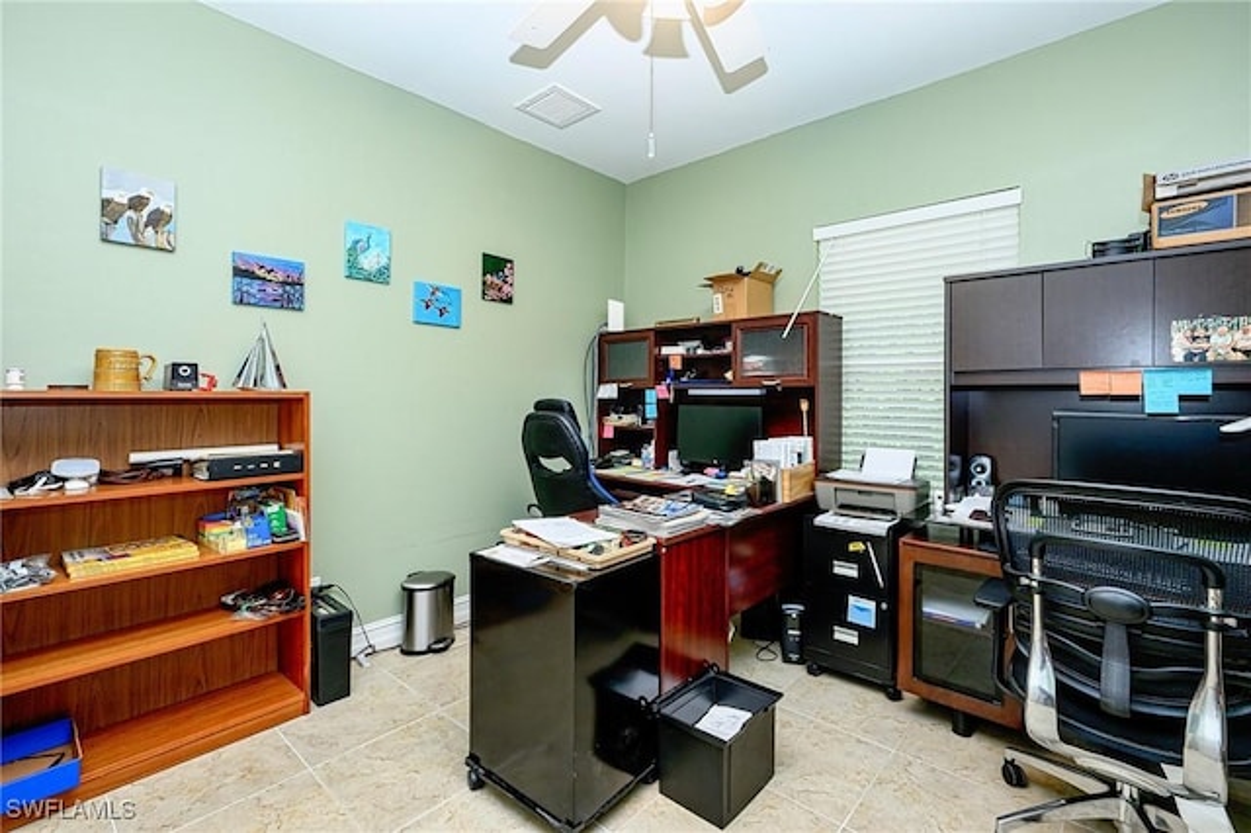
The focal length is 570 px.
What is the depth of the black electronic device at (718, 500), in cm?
256.1
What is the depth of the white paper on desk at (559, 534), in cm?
187.6
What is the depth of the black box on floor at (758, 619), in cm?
311.5
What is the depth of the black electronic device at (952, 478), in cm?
258.2
